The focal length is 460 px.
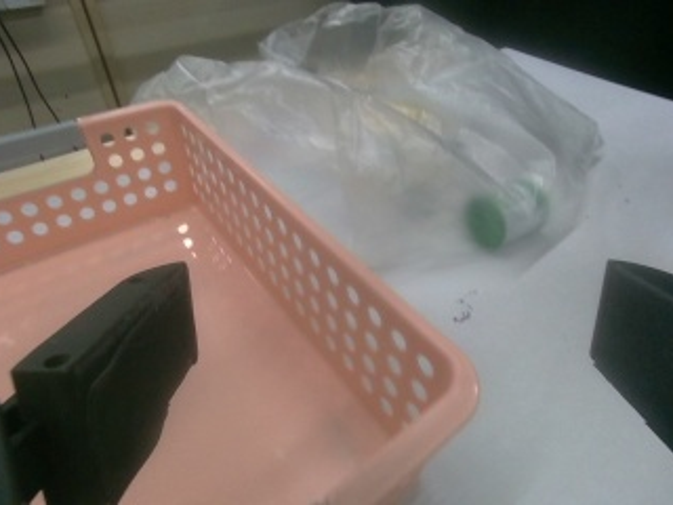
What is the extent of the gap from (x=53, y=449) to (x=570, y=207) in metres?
0.377

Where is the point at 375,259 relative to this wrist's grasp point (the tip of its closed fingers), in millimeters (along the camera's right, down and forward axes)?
(14, -3, 200)

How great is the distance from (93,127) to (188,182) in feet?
0.239

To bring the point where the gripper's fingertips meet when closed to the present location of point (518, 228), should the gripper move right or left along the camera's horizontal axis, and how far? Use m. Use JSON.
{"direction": "right", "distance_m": 0.117}

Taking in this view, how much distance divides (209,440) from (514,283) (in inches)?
8.19

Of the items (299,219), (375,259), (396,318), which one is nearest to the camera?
(396,318)

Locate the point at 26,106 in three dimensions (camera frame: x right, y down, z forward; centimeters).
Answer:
(-86.0, -40.6, 128.2)

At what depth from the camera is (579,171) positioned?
383mm

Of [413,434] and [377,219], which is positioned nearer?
[413,434]

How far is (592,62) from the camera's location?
0.726 m

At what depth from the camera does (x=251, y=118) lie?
15.22 inches

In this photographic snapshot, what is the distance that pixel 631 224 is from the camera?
34.4cm

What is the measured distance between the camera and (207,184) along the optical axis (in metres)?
0.321

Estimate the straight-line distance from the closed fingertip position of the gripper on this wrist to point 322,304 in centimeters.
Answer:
11.9

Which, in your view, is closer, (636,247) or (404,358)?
(404,358)

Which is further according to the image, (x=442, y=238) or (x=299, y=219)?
(x=442, y=238)

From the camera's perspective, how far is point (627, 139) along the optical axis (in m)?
0.438

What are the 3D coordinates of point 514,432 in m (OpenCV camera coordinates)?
(0.088, 0.089, 0.223)

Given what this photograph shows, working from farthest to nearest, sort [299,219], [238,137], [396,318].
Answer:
[238,137], [299,219], [396,318]

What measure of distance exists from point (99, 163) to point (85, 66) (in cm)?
124.8

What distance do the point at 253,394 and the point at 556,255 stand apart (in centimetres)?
22.6

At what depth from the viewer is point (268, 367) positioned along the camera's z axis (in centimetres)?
25.4

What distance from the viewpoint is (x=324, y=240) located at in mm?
206

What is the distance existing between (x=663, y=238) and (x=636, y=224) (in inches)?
0.85

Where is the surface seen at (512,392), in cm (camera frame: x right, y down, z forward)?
(9.3, 7.4, 23.9)

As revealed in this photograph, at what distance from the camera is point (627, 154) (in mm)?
417

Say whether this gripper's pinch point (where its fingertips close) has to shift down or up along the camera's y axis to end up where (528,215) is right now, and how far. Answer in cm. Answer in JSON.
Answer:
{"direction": "up", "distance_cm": 3.4}
